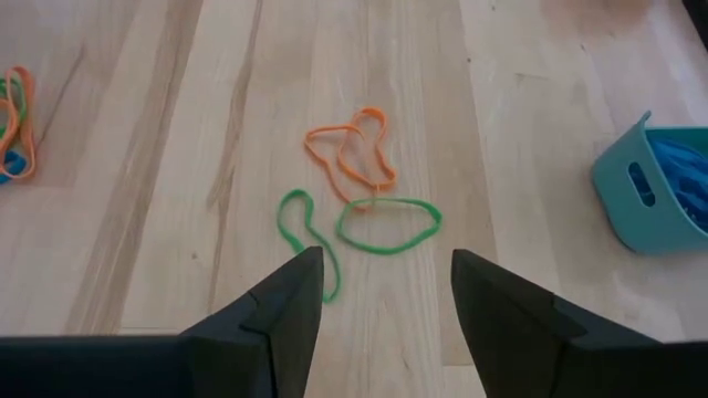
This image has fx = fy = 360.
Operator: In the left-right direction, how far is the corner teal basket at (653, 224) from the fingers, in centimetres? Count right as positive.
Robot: 19.4
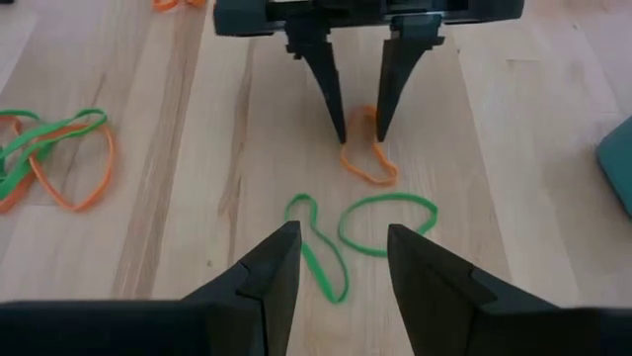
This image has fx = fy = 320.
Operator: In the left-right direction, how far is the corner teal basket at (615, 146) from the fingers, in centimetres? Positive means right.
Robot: 21.4
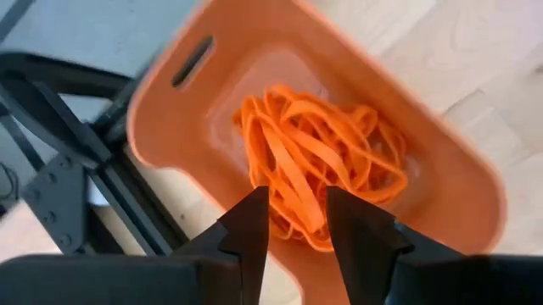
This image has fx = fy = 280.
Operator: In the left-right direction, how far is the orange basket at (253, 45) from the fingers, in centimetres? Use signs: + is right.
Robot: -2.2
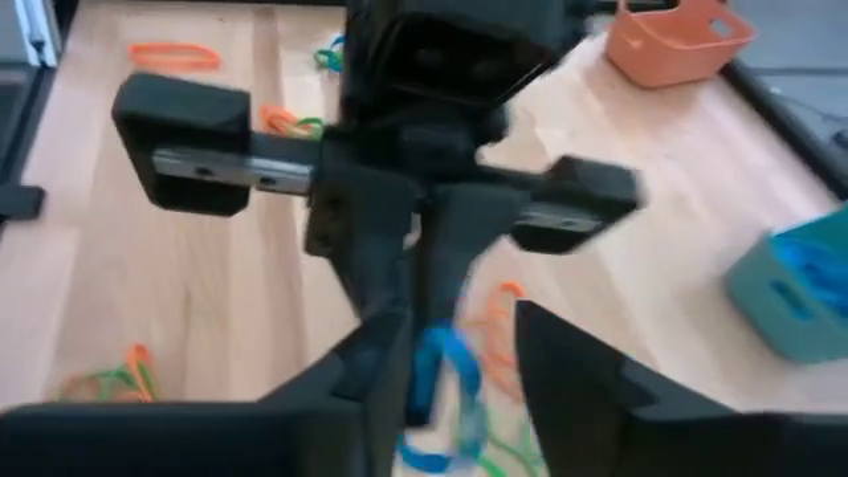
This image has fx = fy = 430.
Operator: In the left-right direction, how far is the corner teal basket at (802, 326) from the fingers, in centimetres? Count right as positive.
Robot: 25.0
